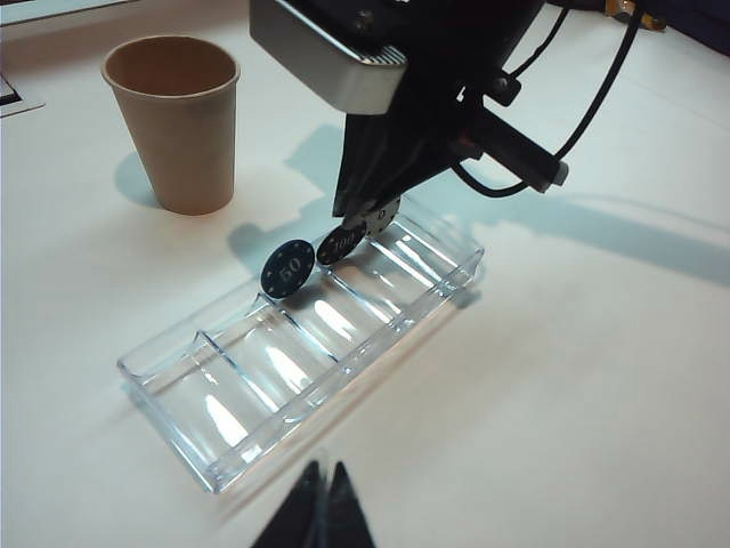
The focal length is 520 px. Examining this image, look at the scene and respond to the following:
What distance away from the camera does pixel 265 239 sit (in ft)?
1.126

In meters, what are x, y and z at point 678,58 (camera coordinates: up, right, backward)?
(0.255, 0.358, -0.613)

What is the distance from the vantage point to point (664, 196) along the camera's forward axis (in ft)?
1.390

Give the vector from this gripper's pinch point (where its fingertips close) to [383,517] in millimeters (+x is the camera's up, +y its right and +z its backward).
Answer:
(-71, 13, -139)

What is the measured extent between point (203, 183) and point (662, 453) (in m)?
0.306

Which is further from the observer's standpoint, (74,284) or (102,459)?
(74,284)

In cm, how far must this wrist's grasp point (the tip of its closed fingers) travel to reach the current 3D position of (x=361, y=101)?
15.1

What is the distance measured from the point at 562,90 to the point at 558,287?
27.5 centimetres

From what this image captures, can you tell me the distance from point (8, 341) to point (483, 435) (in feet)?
0.828

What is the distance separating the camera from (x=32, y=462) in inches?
9.21

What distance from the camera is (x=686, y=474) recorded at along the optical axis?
0.868 ft

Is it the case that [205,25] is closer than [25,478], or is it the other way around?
[25,478]

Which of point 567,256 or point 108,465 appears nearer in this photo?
point 108,465

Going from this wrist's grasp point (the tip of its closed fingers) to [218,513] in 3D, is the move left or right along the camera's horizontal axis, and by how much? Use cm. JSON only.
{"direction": "left", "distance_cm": 5.9}

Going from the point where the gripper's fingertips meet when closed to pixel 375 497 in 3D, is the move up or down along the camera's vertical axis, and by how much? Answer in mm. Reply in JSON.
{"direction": "down", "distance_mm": 65}

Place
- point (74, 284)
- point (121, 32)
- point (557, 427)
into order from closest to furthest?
1. point (557, 427)
2. point (74, 284)
3. point (121, 32)

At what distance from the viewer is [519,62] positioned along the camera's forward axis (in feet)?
1.828

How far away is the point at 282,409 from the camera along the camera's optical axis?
0.259 m

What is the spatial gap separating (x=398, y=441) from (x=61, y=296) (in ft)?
0.675

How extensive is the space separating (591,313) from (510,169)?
0.135 m

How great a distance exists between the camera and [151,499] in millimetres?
229

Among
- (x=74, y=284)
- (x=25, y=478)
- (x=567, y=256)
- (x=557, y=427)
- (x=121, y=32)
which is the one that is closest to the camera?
(x=25, y=478)

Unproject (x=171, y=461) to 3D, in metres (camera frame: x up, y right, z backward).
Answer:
(-0.086, -0.094, -0.241)

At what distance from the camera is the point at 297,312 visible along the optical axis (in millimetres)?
303

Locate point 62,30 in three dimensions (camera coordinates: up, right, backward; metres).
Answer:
(0.234, -0.299, -0.495)

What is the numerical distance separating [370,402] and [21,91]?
0.388 m

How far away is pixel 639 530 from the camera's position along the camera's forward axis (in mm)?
243
